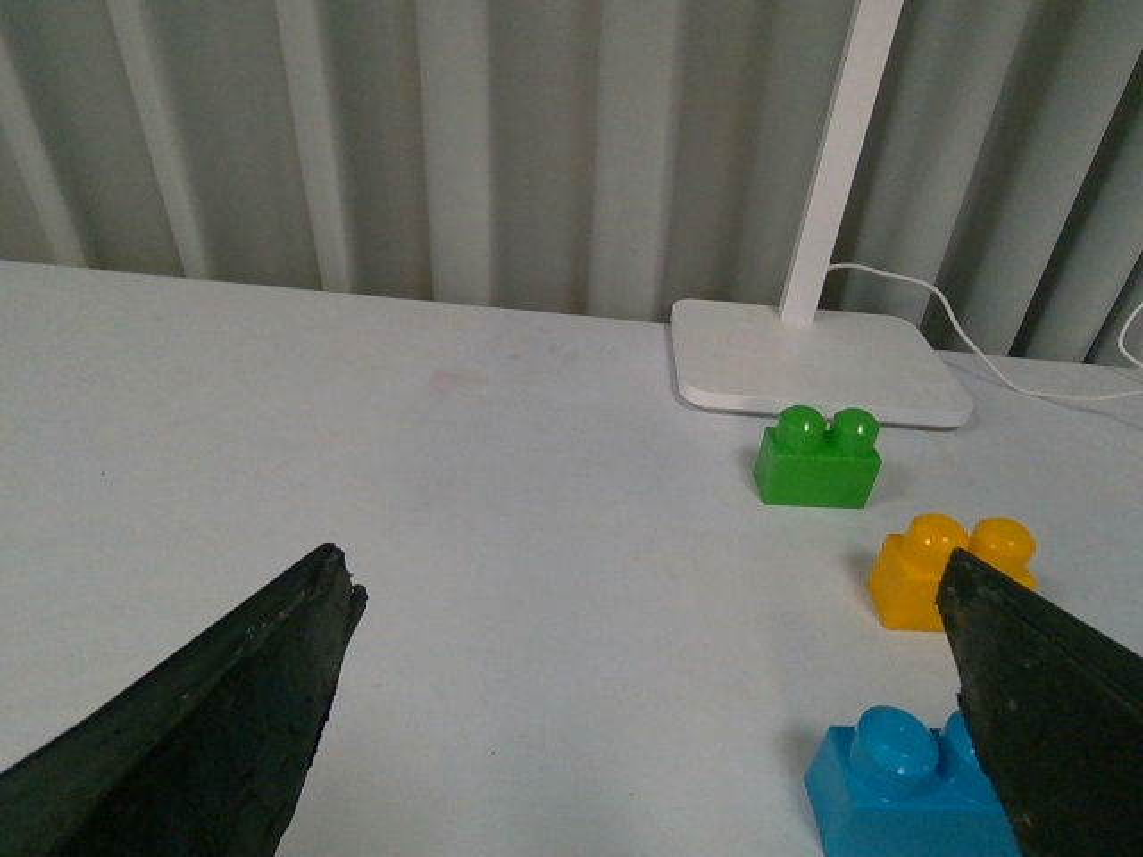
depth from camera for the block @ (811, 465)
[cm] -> 43.4 cm
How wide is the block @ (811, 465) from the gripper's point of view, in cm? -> 7.3 cm
